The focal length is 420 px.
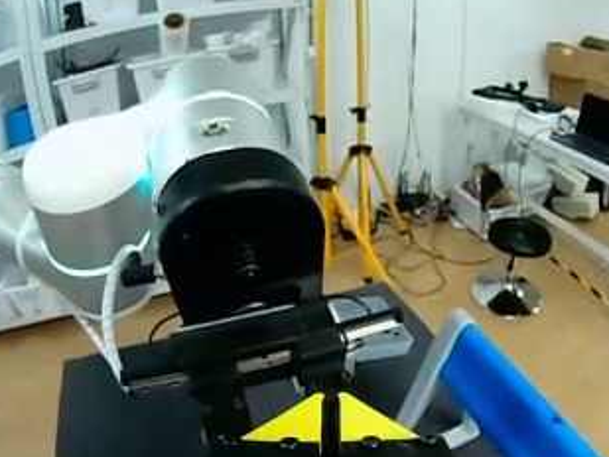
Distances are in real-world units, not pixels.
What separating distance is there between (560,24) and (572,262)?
197.8 cm

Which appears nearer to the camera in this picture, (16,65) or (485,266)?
(16,65)

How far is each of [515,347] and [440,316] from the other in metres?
0.40

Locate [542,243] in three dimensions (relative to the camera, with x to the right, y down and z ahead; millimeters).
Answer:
(1082, 58, 1674)

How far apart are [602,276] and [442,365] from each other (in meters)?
2.23

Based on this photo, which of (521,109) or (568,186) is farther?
(568,186)

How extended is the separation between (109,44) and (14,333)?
1.62 meters

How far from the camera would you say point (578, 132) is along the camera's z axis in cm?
178.6

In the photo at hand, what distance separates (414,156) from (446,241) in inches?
25.68

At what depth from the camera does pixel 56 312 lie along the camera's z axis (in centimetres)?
183.0

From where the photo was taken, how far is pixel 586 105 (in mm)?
1694

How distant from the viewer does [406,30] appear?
2.29 metres

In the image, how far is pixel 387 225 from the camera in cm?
263.8

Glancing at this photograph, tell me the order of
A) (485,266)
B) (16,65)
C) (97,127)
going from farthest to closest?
1. (485,266)
2. (16,65)
3. (97,127)

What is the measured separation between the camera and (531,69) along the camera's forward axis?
269.7cm

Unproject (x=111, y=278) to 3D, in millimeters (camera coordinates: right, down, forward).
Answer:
(-145, 36, 286)

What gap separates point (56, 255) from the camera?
29.1 cm

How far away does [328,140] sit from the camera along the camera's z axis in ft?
7.99

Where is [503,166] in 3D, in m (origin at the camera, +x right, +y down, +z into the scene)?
(1.447, -0.470, 2.779)

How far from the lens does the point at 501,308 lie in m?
1.82

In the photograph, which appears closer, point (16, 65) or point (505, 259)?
point (16, 65)

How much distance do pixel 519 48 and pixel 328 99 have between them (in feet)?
5.21

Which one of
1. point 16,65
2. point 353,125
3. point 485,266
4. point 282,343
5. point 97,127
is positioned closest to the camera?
point 282,343
